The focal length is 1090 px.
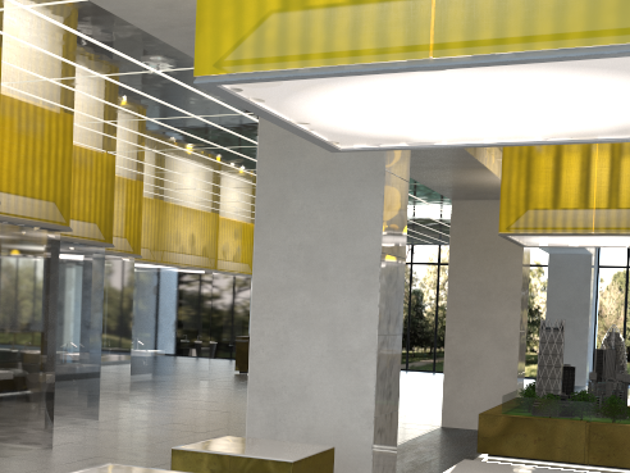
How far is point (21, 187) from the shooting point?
57.0 feet

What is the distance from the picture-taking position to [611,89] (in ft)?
26.2

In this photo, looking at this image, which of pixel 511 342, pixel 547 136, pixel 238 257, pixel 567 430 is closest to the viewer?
pixel 547 136

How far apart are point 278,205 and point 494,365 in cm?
1401

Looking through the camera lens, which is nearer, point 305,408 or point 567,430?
point 305,408

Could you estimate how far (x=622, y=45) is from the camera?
6859 millimetres

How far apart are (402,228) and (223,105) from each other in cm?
459

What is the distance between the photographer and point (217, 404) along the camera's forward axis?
29.6 m

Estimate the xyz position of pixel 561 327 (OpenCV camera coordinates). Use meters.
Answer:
(4.73, 1.87, 23.74)

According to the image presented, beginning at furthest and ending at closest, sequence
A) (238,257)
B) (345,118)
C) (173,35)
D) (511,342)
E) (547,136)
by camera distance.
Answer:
(238,257) → (511,342) → (173,35) → (547,136) → (345,118)

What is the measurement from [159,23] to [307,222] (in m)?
4.12

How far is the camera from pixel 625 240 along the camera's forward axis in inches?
878

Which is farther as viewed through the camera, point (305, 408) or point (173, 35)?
point (305, 408)

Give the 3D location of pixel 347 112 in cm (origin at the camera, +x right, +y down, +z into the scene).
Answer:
(22, -94, 879)

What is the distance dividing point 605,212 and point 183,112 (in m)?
7.57

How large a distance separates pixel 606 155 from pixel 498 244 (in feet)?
21.3

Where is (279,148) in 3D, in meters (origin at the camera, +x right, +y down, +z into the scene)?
(-0.46, -1.12, 14.39)

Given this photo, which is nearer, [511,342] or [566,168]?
[566,168]

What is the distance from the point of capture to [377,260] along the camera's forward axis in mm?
13956

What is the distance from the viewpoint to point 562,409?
21614mm

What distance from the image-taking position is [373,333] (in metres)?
13.9

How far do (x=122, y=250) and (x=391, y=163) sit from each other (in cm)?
1500

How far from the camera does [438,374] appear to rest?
169 feet
